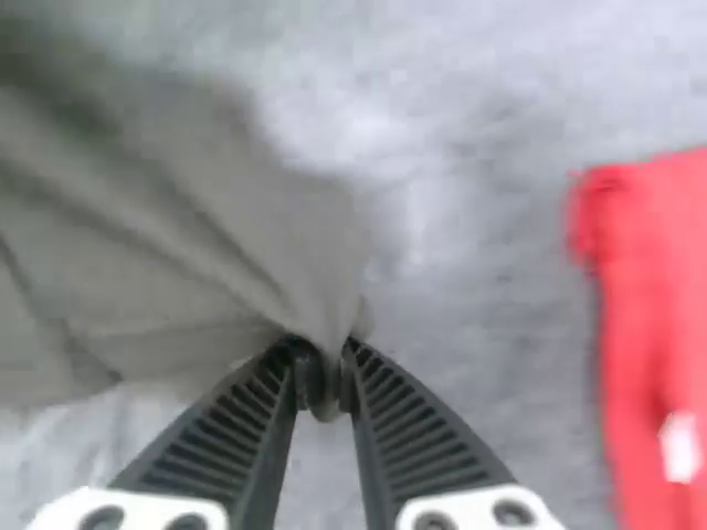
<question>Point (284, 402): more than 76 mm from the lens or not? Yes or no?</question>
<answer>yes</answer>
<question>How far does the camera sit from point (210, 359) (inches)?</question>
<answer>5.6 in</answer>
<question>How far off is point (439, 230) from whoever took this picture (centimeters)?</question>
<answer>16.9 cm</answer>
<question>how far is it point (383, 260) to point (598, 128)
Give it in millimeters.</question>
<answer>98 mm</answer>
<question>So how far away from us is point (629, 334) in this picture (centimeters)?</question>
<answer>15.5 cm</answer>
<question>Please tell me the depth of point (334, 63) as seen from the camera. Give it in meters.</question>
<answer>0.166 m</answer>
